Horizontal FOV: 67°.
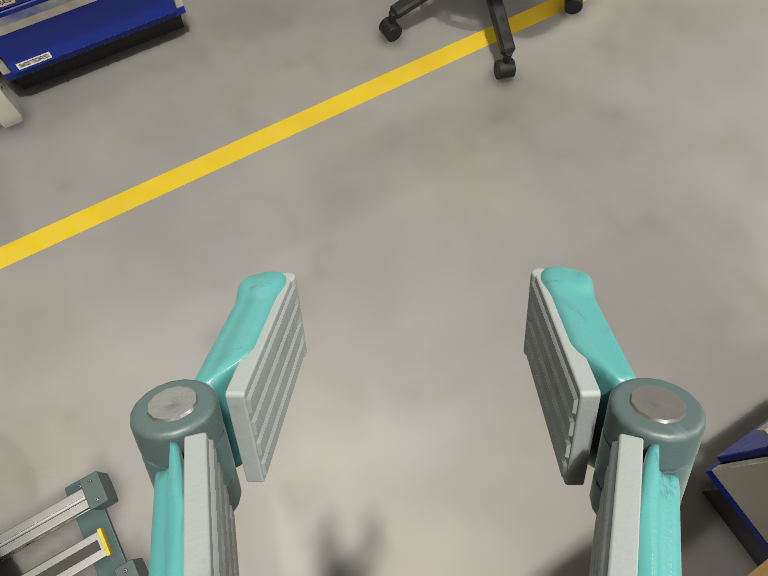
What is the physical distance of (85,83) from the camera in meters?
1.704

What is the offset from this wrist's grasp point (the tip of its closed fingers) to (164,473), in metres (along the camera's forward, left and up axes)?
(-0.037, 0.044, -0.019)

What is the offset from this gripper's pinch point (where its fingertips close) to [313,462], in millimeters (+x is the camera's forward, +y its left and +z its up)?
(1190, 167, -385)

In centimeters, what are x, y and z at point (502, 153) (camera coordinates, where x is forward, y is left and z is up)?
(166.2, -33.8, 38.3)

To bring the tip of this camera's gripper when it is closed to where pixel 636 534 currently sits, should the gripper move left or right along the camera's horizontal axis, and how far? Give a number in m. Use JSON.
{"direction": "right", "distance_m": 0.027}

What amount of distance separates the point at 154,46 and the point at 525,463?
158.5cm

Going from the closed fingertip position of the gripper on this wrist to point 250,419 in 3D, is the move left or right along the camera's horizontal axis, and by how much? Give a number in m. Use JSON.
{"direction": "left", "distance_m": 0.031}

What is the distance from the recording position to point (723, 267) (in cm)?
154.8

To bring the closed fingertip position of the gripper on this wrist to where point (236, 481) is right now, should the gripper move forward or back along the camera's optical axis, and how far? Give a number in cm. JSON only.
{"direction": "back", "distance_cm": 2.3}

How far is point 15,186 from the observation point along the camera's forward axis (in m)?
1.568

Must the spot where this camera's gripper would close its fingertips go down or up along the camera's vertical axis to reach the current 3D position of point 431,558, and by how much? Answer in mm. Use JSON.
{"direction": "down", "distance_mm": 572}

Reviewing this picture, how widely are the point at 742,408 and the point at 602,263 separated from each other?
477 millimetres

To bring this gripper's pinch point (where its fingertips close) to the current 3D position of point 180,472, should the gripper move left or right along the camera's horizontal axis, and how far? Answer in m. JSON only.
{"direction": "left", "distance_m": 0.038}

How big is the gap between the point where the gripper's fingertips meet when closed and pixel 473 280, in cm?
139.3

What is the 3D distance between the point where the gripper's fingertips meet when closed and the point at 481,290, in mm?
1386

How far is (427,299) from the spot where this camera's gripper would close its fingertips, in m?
1.354

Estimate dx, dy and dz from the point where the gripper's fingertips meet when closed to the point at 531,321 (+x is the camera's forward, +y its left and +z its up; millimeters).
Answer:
(1, -28, 4)

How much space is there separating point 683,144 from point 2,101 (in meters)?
1.899

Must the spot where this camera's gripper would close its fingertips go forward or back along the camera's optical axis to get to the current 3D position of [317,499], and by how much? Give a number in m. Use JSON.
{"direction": "forward", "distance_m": 1.161}

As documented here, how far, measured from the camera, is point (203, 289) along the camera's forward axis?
147.5 centimetres
